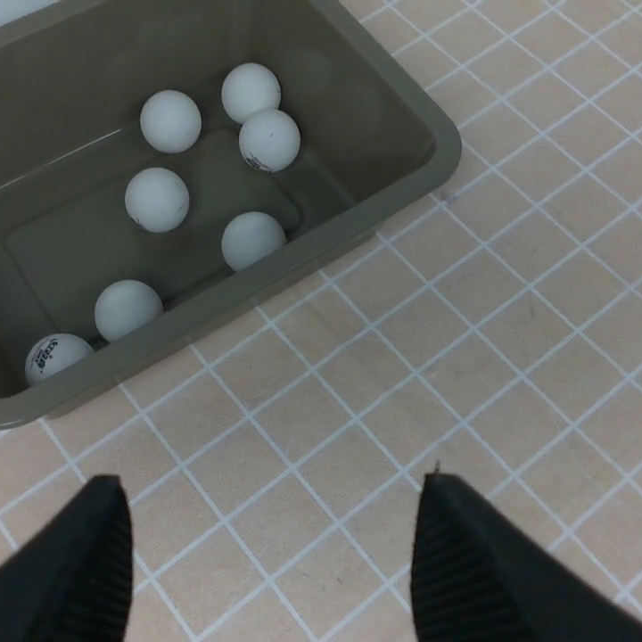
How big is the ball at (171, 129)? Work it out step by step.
Actual size ≈ 3.9 cm
Edges: (171, 90), (171, 152)
Apparent size = 152 − 90 = 62 px
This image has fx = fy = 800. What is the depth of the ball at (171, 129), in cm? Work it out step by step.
Depth = focal length × actual size ÷ apparent size = 800 × 3.9 ÷ 62 = 50.3 cm
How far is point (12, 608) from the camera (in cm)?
8.1
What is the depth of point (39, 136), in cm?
52.3
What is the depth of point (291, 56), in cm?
52.6
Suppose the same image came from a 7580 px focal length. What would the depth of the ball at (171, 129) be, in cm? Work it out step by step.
Depth = focal length × actual size ÷ apparent size = 7580 × 3.9 ÷ 62 = 476.8 cm
